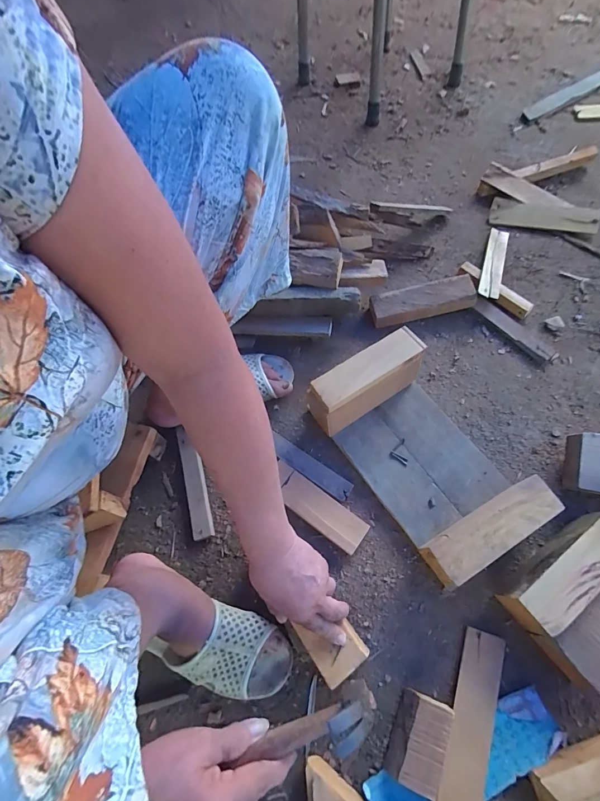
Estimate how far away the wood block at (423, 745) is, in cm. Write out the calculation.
Edges: (428, 696), (408, 789)
Physical size ~ 10.8 cm
Size in pixels = sqrt((428 - 408)**2 + (789 - 696)**2) = 95 px
Focal length ~ 350 px
Depth = focal length * physical size / size in pixels = 350 * 10.8 / 95 = 39.8 cm
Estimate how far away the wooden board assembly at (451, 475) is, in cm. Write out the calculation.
Edges: (354, 355), (507, 553)
Physical size ~ 34.8 cm
Size in pixels = sqrt((507 - 354)**2 + (553 - 355)**2) = 250 px
Depth = focal length * physical size / size in pixels = 350 * 34.8 / 250 = 48.7 cm
